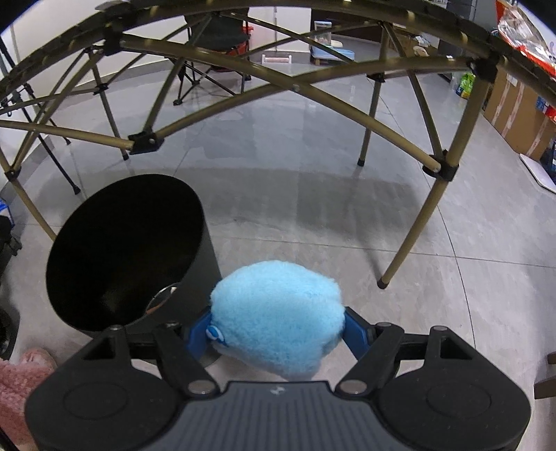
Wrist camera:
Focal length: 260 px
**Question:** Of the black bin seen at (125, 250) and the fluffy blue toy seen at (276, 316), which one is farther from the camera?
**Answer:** The black bin.

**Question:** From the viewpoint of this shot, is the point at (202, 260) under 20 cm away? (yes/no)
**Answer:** No.

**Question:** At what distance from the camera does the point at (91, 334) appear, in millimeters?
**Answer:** 182 mm.

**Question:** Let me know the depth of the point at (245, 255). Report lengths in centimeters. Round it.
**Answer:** 55 cm.

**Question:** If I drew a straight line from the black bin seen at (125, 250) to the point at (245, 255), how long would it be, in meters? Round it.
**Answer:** 0.26 m.

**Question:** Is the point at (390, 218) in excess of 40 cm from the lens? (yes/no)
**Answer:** Yes.

